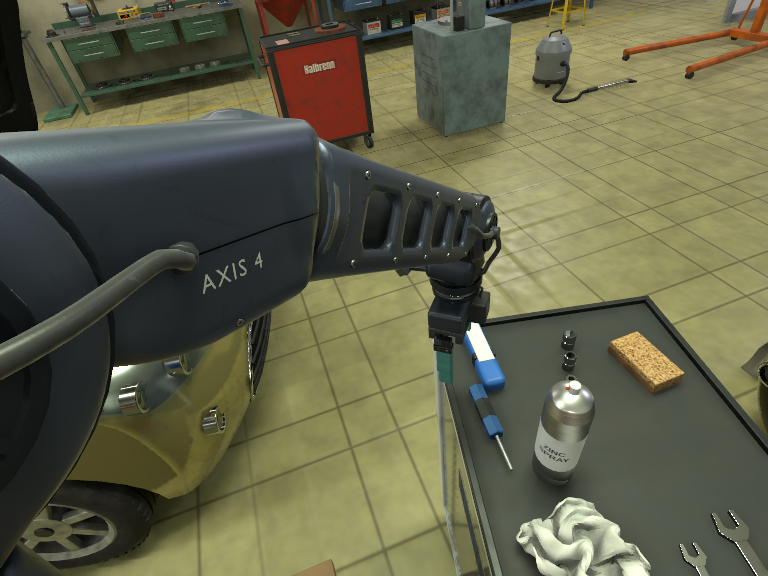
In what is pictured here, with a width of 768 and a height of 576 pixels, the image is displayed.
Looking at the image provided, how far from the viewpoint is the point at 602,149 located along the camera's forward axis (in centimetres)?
340.5

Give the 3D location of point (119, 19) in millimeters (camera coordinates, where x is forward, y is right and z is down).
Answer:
(5602, -3363, -3414)

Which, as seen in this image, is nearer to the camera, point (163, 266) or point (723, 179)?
point (163, 266)

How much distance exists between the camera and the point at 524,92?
4525 millimetres

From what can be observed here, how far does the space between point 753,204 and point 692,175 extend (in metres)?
0.43

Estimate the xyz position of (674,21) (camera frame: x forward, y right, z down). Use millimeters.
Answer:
(5921, 3904, -3582)

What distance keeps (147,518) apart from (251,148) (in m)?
1.62

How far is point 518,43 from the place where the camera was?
5.95 meters

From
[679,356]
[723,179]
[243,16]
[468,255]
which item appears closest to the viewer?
[468,255]

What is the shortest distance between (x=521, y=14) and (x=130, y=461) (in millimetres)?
8379

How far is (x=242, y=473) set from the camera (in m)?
1.72

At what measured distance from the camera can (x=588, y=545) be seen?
1.863ft

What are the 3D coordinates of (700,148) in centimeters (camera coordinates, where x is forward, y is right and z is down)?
(324.9, 233.4, -102.9)

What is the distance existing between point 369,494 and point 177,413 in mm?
755

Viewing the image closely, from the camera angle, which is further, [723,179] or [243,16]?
[243,16]

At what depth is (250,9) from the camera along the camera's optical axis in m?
6.08

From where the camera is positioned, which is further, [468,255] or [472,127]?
[472,127]

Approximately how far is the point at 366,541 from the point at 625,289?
1.72 meters

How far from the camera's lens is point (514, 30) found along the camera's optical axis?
6.51 m

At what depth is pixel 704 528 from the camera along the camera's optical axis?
0.60 metres

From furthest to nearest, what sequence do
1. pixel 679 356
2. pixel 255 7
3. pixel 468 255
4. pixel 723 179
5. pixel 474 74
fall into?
pixel 255 7
pixel 474 74
pixel 723 179
pixel 679 356
pixel 468 255

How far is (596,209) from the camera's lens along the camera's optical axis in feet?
9.20

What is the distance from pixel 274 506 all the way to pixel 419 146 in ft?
10.10
